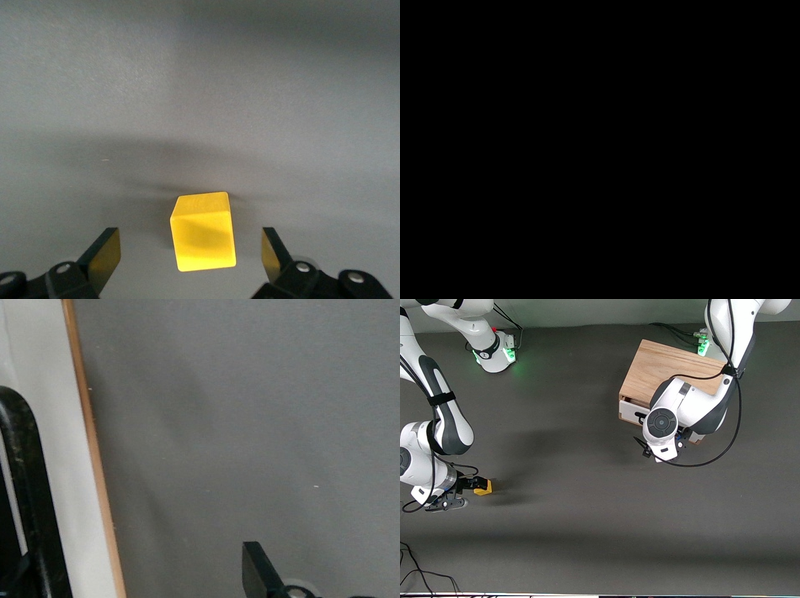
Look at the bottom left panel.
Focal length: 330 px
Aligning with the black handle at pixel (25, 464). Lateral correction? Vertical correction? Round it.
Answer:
Shift it 4 cm to the left and 6 cm up.
